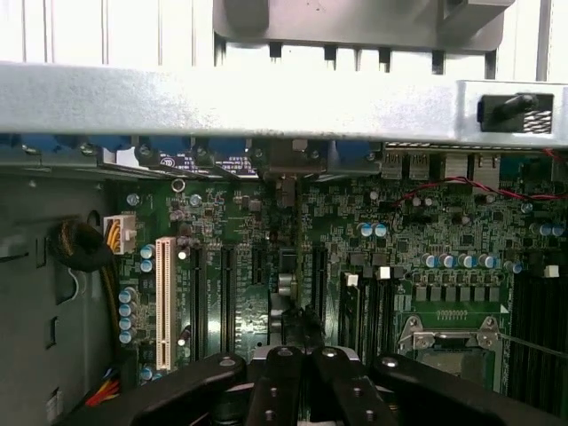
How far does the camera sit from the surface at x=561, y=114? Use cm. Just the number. 8.8
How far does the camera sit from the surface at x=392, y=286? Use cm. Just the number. 23.5
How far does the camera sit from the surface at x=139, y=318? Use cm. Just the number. 23.6
